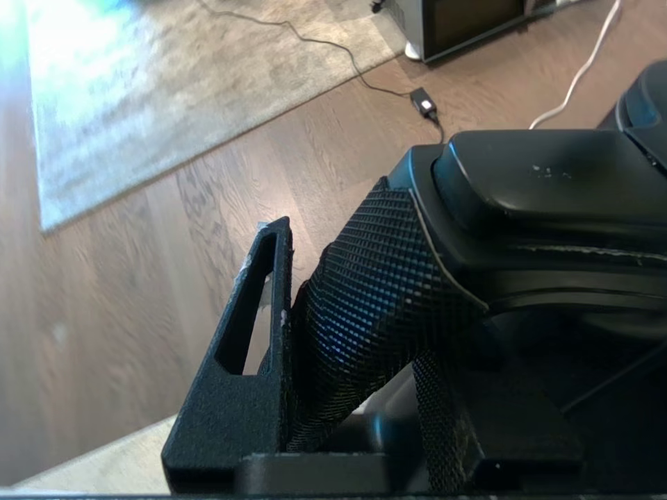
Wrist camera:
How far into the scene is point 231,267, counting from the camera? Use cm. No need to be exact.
approx. 143 cm
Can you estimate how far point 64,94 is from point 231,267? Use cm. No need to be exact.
approx. 134 cm
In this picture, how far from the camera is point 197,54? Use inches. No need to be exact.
approx. 73 in
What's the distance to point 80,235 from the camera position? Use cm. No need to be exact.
approx. 164 cm
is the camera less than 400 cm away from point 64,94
yes
